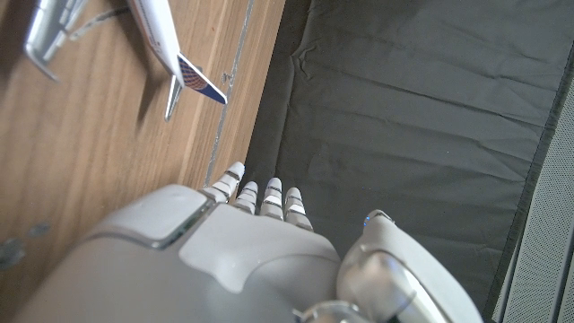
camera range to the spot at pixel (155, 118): 15.2 cm
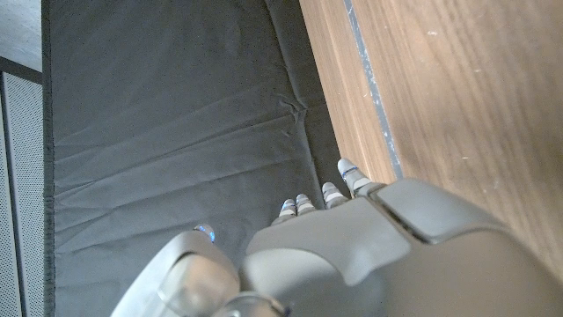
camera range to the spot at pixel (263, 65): 52.9 cm
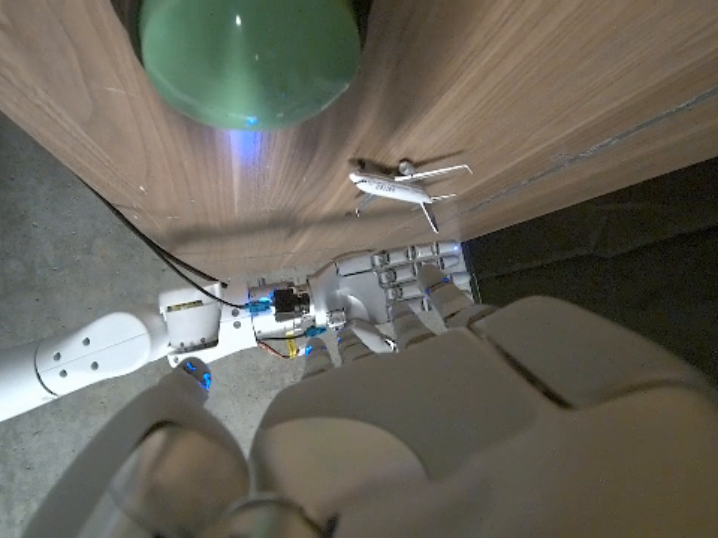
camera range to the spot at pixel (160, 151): 20.3 cm
